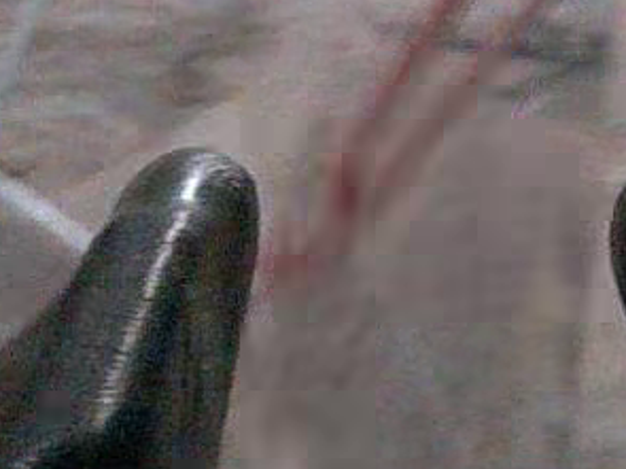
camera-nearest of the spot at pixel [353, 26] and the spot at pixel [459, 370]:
the spot at pixel [459, 370]
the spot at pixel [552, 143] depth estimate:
80.8cm
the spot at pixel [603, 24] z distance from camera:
83.3cm
